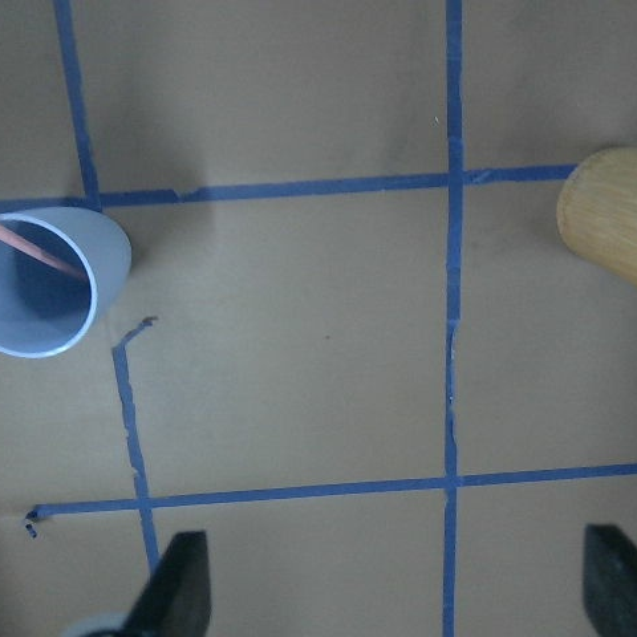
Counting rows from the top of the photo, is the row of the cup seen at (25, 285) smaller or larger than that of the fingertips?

smaller

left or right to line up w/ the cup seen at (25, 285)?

left

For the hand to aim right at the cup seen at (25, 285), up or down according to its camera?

up

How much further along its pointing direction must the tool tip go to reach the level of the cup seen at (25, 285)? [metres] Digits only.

0.230

